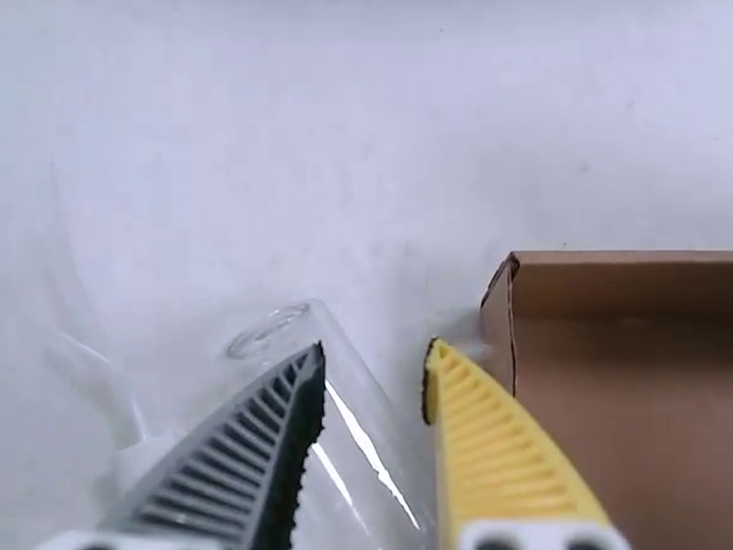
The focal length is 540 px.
- nearer of the spot at <42, 294> and the spot at <410, 486>: The spot at <410, 486>
- d(the spot at <410, 486>, the spot at <42, 294>): 7.0 in
- est. distance the spot at <88, 473> to the spot at <679, 497>: 8.4 in
- depth of the spot at <88, 473>: 8.1 in
